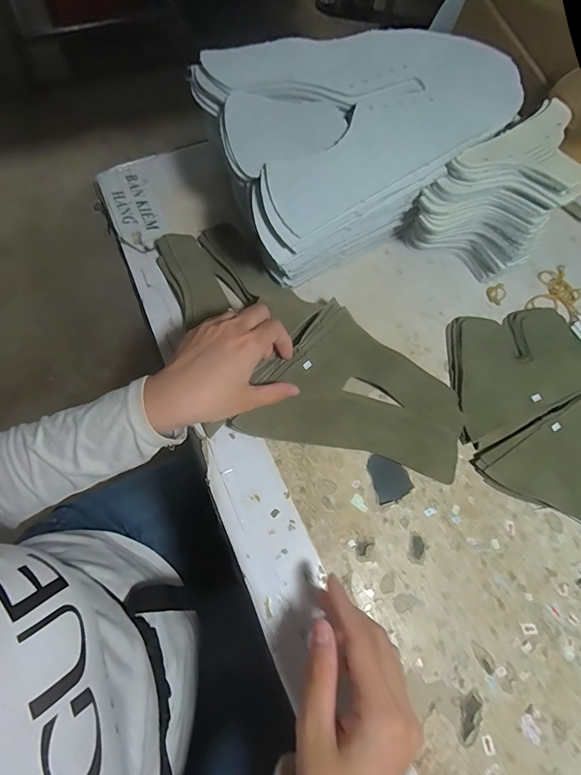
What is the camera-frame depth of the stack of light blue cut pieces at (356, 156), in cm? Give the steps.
Edges: (191, 94), (524, 94)
Real span parallel to the image plane ≈ 32.6 cm
Span in the image = 524 − 191 = 333 px
Focal length ≈ 410 px
Depth = focal length × real span ÷ span in the image = 410 × 32.6 ÷ 333 = 40.1 cm
